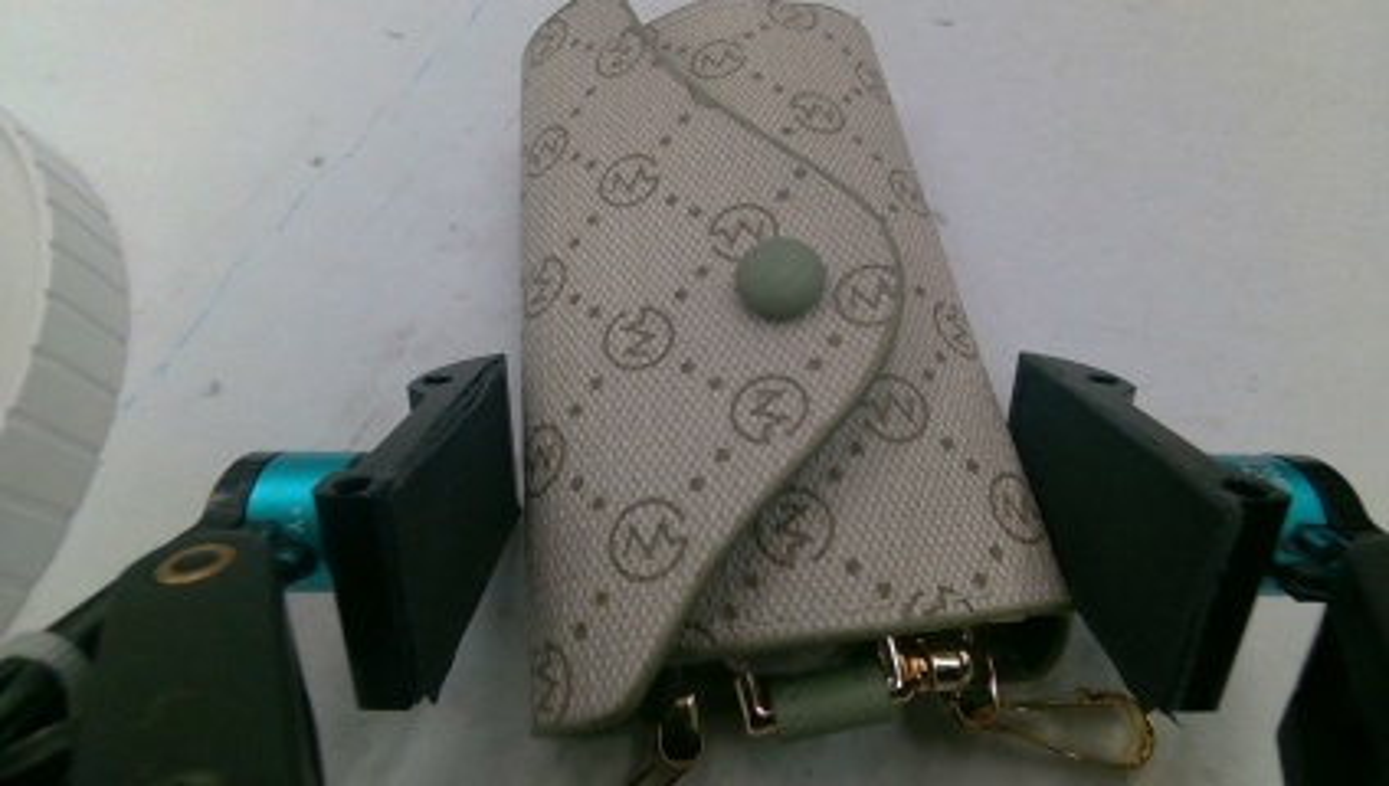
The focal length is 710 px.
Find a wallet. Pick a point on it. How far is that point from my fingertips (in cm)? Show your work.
Where the fingertips would meet: at (755, 440), depth ≈ 11.4 cm
Wallet: at (784, 515), depth ≈ 7.5 cm
Ahead = object depth - fingertip depth = 7.5 - 11.4 = -3.9 cm
Right of the fingertips ≈ 0.0 cm
Down from the fingertips ≈ 0.5 cm
Total distance = √(ahead² + right² + down²) = √((-3.9)² + 0.0² + 0.5²) = 3.9 cm
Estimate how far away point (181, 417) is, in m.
0.112
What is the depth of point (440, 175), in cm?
13.4
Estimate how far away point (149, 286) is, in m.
0.123
